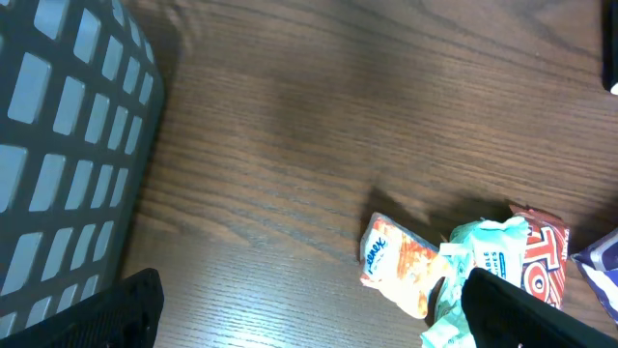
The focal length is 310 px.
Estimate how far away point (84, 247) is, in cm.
18.9
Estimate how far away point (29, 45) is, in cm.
11.7
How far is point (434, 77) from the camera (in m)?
0.27
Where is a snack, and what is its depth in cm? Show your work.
Pixel: (404, 266)
Opposite edges: (361, 243), (433, 287)
Span in the image = √((433 - 361)² + (287 - 243)²) = 84 px
Physical span ≈ 5.7 cm
Distance from the camera = focal length · physical span / span in the image = 310 · 5.7 / 84 = 21.0 cm
